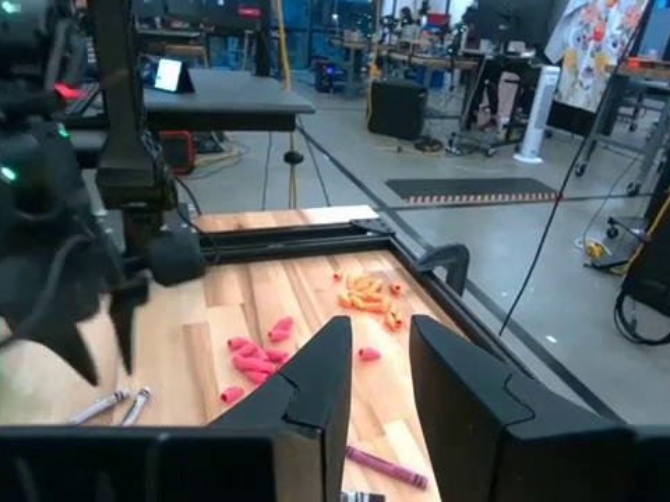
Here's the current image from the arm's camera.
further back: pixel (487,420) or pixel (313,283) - pixel (313,283)
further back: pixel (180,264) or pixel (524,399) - pixel (180,264)
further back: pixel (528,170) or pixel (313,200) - pixel (528,170)
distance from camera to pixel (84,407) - 41 cm
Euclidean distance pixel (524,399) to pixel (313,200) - 306 cm
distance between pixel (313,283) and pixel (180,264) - 30 cm
